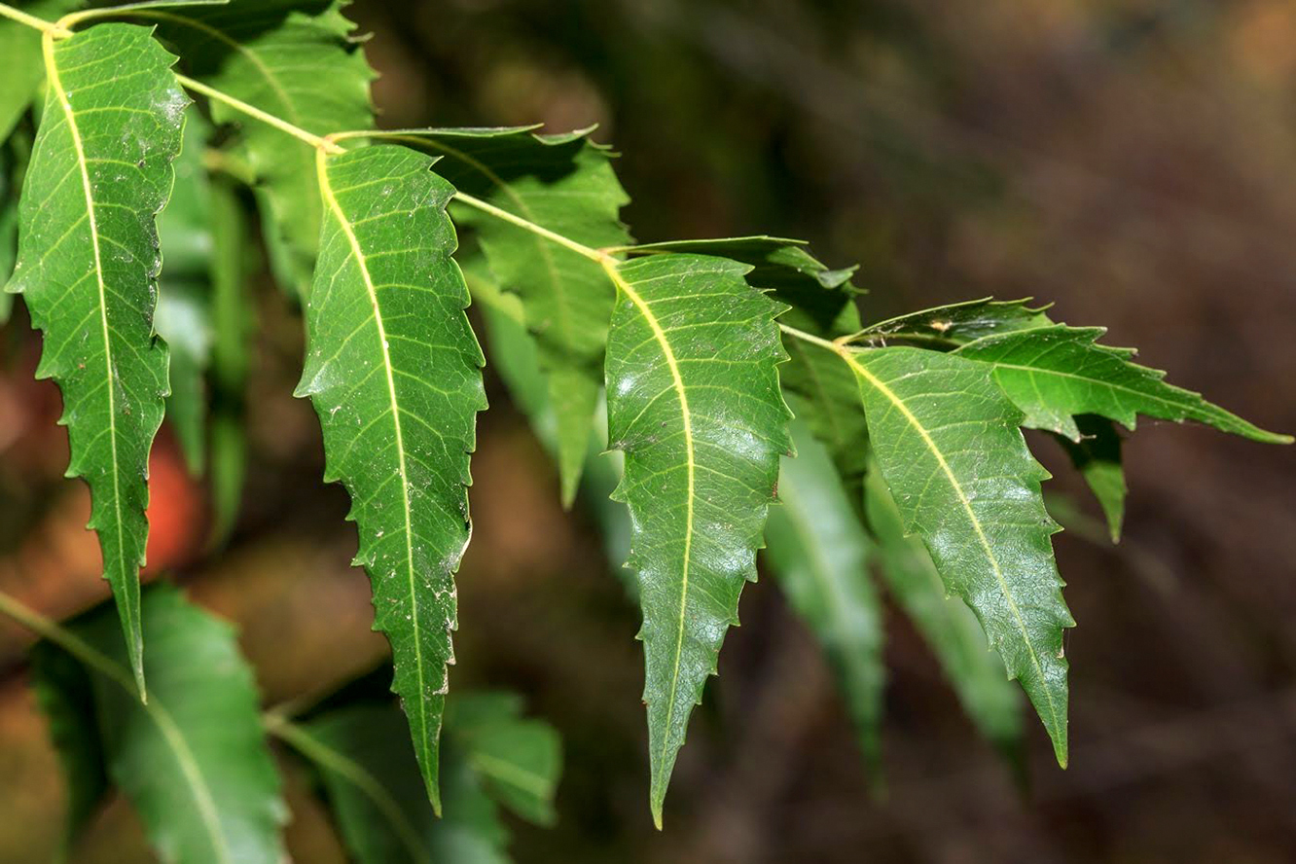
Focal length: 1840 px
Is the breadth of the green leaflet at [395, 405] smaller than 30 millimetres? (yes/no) yes
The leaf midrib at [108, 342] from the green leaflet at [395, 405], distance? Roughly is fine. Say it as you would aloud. twenty-seven millimetres
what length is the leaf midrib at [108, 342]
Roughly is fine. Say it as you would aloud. sixty-four millimetres
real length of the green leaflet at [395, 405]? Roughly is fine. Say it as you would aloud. sixty-one millimetres
